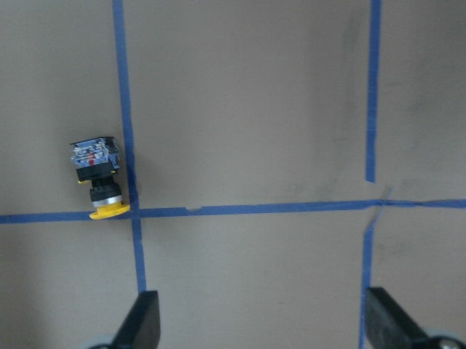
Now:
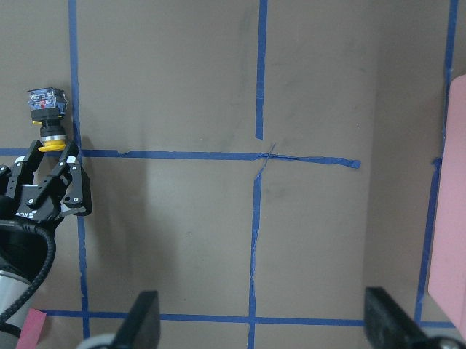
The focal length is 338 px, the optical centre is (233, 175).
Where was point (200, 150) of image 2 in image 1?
[293, 201]
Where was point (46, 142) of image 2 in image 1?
[99, 208]
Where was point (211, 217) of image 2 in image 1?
[308, 282]
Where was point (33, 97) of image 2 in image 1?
[78, 151]
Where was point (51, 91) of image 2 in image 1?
[101, 142]
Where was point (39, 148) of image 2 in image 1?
[91, 216]
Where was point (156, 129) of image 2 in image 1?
[235, 177]
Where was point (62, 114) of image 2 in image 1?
[115, 169]
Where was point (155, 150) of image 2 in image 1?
[234, 203]
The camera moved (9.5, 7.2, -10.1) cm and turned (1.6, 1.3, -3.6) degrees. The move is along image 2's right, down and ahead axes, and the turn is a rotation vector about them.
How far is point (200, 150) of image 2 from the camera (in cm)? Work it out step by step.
Match in image 1: (293, 201)
Lens distortion: small
Without the rotation = (293, 201) rotated by (-1.6, -1.3, 3.6) degrees = (283, 214)
Parallax in x = 283 - 200 = 83 px
Pixels from centre = 283 - 233 = 50 px
Depth = (focal length · move right - pixels from centre · move ahead) / parallax = (338 · 9.5 - 50 · (-10.1)) / 83 = (3211 - (-505)) / 83 = 3716 / 83 = 44.8 cm
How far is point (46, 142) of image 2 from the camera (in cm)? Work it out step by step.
Match in image 1: (99, 208)
Lens distortion: small
Without the rotation = (99, 208) rotated by (-1.6, -1.3, 3.6) degrees = (88, 209)
Parallax in y = 209 - 142 = 67 px
Pixels from centre = 209 - 175 = 34 px
Depth = (focal length · move down - pixels from centre · move ahead) / parallax = (338 · 7.2 - 34 · (-10.1)) / 67 = (2433.6 - (-343.4)) / 67 = 2777 / 67 = 41.4 cm
